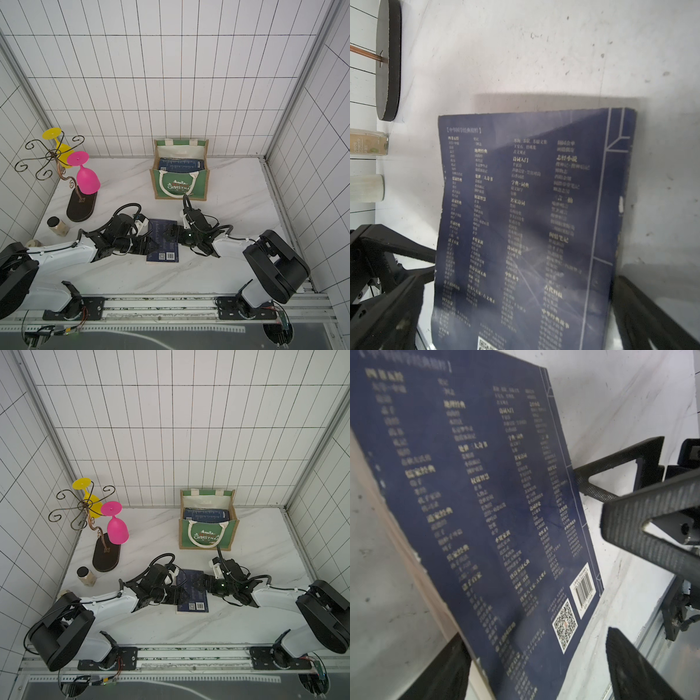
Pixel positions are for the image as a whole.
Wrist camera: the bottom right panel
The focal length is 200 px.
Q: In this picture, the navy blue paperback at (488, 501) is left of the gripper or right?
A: In the photo, the navy blue paperback at (488, 501) is found to the left of the gripper.
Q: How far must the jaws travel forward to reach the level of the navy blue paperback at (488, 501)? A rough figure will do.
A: Along the tool axis, the navy blue paperback at (488, 501) sits beyond the tool tip by 1 in.
